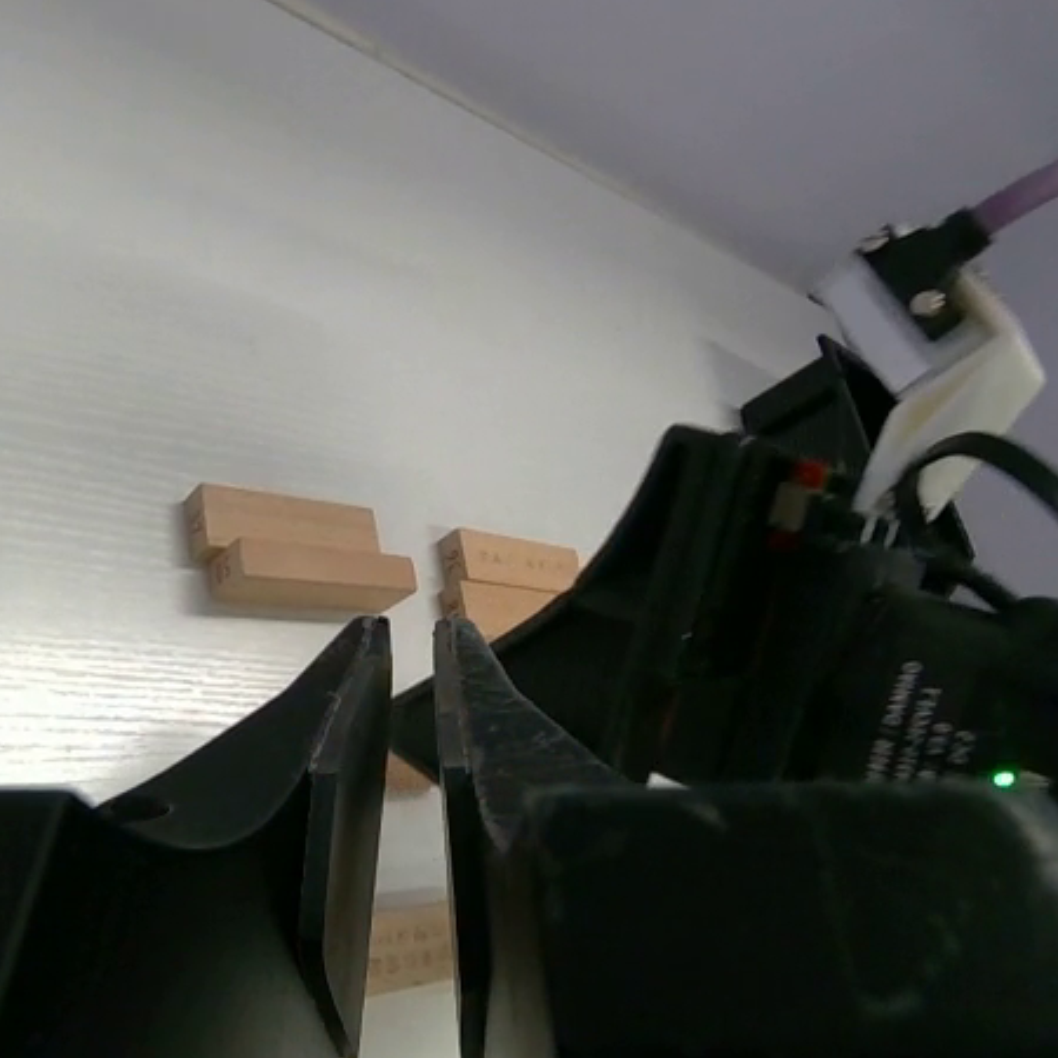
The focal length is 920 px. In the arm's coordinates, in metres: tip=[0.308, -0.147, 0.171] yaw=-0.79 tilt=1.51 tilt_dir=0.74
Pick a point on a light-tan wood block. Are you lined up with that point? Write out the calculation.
Light-tan wood block: at (407, 936)
Spot straight below the gripper: (65, 858)
Error right in the picture ~ 0.110 m
Error up in the picture ~ -0.009 m
Picture right, in the arm's axes = (cos(yaw), sin(yaw)) = (cos(-0.79), sin(-0.79)) = (0.704, -0.710)
Picture up, in the arm's axes = (-sin(yaw), cos(yaw)) = (0.710, 0.704)
Move = error right * picture right + error up * picture up = 0.110 * (0.704, -0.710) + (-0.009) * (0.710, 0.704) = (0.071, -0.084) m
Target = tip + move = (0.308, -0.147) + (0.071, -0.084) = (0.379, -0.231) m
Distance to move = sqrt(0.071**2 + (-0.084)**2) = 0.110 m
Lined up (within 0.02 m)? 0.110 >= 0.02, so no
